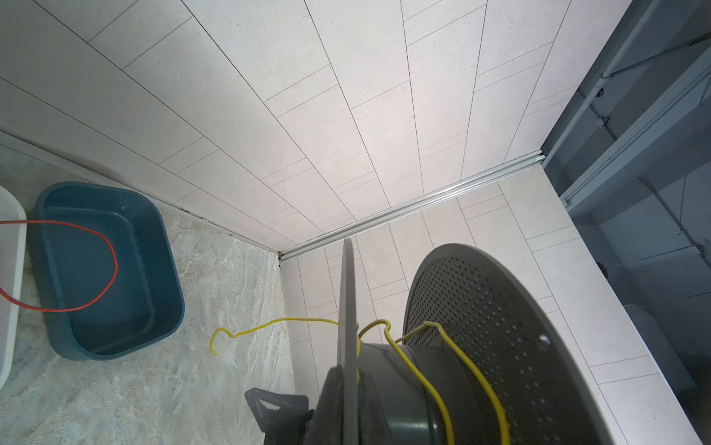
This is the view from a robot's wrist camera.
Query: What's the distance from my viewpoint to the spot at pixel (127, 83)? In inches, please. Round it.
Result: Somewhere near 14 inches.
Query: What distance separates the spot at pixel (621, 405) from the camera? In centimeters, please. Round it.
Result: It's about 60 centimeters away.
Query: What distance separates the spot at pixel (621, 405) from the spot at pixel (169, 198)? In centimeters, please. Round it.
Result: Roughly 119 centimeters in a straight line.
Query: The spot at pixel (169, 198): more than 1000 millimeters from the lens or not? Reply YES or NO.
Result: NO.
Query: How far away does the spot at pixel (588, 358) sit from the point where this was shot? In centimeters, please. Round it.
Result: 64 centimeters or so.
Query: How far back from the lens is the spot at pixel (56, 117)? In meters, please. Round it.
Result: Depth: 0.37 meters.
